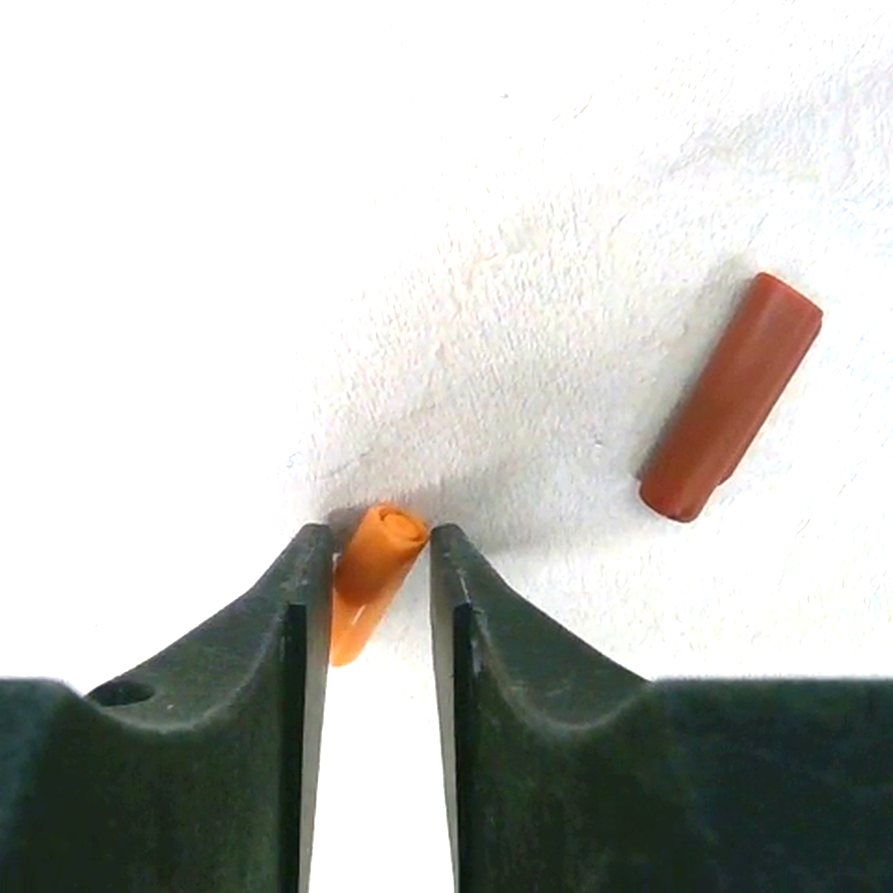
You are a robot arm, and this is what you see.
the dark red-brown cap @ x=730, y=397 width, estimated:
0.5 inches
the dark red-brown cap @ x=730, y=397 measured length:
1.6 inches
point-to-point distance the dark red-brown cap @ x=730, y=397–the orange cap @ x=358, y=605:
2.9 inches
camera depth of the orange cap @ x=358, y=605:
5.9 inches
